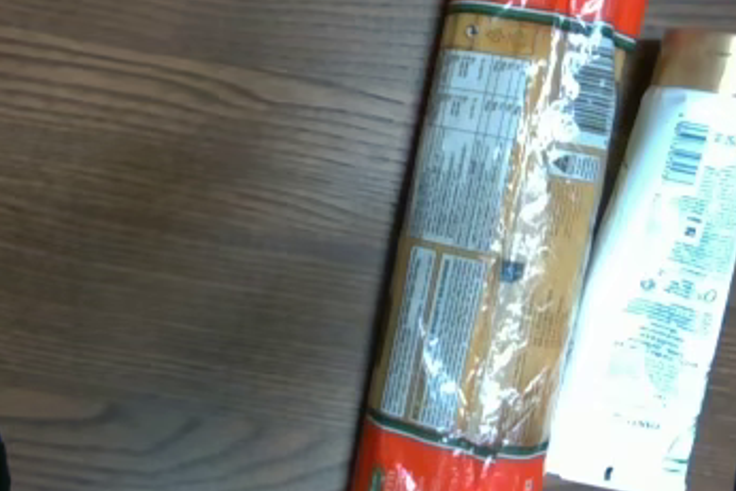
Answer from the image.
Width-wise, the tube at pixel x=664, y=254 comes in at 2.2 in.
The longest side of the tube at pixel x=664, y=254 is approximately 8.3 in.
